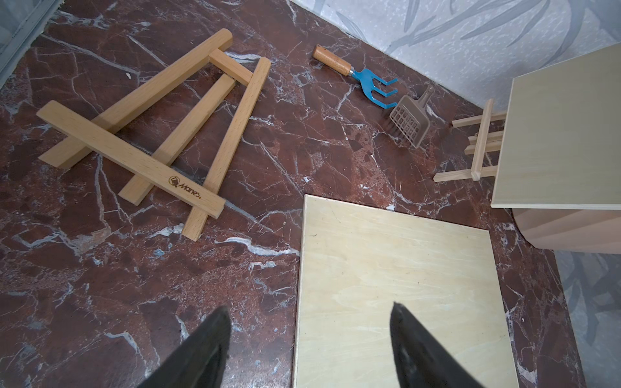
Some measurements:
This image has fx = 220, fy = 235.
Q: Is the pale wooden board at (x=378, y=257) located at the right of the gripper, in this picture? (yes/no)
A: yes
Q: The small easel at (x=91, y=135), left or right of the fingertips, and how much? Report lengths in centimetres.
A: 22.2 centimeters to the left
Q: find the forward offset of the small easel at (x=91, y=135) from the fingertips along the gripper's axis
Report lengths in centimetres.
A: around 16.1 centimeters
Q: What up/down adjustment of the end effector, in its own frame, centers it on the small easel at (x=91, y=135)? Report lengths in centimetres.
A: 3.7 centimeters up
